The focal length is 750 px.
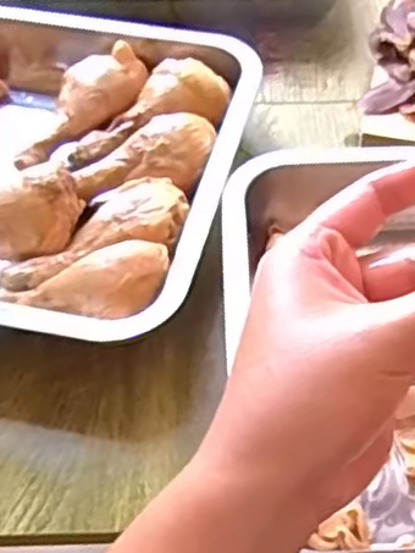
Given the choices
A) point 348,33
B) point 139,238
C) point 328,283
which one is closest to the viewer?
point 328,283

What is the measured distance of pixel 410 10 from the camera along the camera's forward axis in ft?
1.85

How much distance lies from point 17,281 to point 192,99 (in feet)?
0.56

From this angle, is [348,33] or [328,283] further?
[348,33]

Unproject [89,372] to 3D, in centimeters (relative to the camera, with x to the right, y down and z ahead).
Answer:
(-7.1, 5.9, 46.0)

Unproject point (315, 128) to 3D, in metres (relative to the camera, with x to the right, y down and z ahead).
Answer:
(0.077, -0.102, 0.548)

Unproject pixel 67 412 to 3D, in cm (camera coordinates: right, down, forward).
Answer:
(-8.4, 8.2, 45.5)

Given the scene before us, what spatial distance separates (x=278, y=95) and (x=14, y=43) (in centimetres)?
20.2

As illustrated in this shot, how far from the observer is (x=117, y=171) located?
48.7cm

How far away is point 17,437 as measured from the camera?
0.44 meters

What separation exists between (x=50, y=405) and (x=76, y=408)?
1.5 cm

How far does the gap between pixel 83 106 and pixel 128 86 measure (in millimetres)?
34

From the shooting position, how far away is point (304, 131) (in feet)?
1.79

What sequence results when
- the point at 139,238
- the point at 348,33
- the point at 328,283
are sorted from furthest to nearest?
the point at 348,33
the point at 139,238
the point at 328,283

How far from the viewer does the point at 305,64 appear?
1.940 ft

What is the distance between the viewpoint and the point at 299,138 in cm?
54.3

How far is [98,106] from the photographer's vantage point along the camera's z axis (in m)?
0.53

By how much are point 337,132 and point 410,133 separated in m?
0.06

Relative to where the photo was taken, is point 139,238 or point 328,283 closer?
point 328,283

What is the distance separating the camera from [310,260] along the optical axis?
0.28 metres

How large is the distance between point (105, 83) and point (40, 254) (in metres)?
0.14

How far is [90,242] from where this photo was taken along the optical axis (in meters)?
0.44
